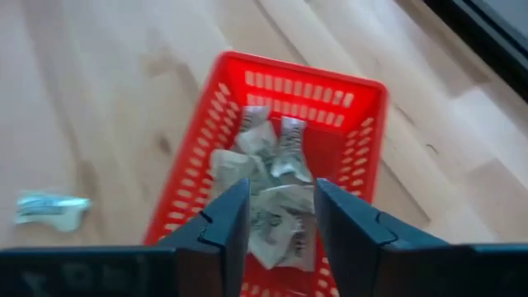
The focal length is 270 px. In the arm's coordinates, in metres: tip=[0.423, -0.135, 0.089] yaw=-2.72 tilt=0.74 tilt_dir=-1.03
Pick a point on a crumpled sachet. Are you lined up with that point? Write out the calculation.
Crumpled sachet: pixel (279, 227)
Where the gripper would land if lowered straight down: (290, 214)
Gap right in the picture: about -0.007 m
Gap up in the picture: about -0.009 m
Picture right, in the arm's axes = (cos(yaw), sin(yaw)) = (cos(-2.72), sin(-2.72)) = (-0.912, -0.409)
Picture up, in the arm's axes = (-sin(yaw), cos(yaw)) = (0.409, -0.912)
Move = gap right * picture right + gap up * picture up = -0.007 * (-0.912, -0.409) + (-0.009) * (0.409, -0.912) = (0.003, 0.011) m
Goal = tip + move = (0.423, -0.135) + (0.003, 0.011) = (0.426, -0.124) m
Length of the move = sqrt(0.003^2 + 0.011^2) = 0.011 m
Lined up (within 0.02 m)? 0.011 < 0.02, so yes
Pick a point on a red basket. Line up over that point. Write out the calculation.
Red basket: pixel (361, 135)
Where the gripper would land if lowered straight down: (290, 214)
Gap right in the picture: about 0.050 m
Gap up in the picture: about 0.050 m
Picture right, in the arm's axes = (cos(yaw), sin(yaw)) = (cos(-2.72), sin(-2.72)) = (-0.912, -0.409)
Picture up, in the arm's axes = (-sin(yaw), cos(yaw)) = (0.409, -0.912)
Move = gap right * picture right + gap up * picture up = 0.050 * (-0.912, -0.409) + 0.050 * (0.409, -0.912) = (-0.025, -0.066) m
Goal = tip + move = (0.423, -0.135) + (-0.025, -0.066) = (0.398, -0.201) m
Length of the move = sqrt((-0.025)^2 + (-0.066)^2) = 0.071 m
Already lined up (within 0.02 m)? 0.071 >= 0.02, so no
